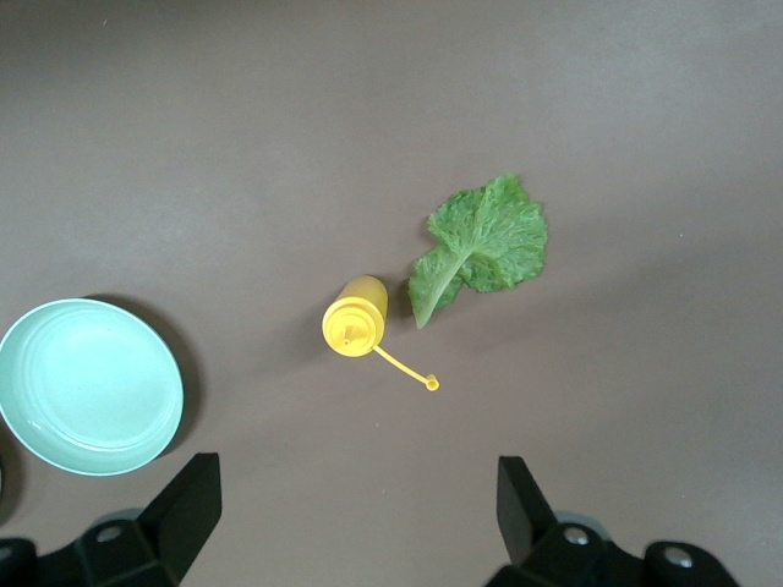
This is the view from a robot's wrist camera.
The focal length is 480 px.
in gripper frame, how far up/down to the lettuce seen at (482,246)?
Go 7.2 cm up.
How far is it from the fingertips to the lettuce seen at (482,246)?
About 33.9 cm straight-line.
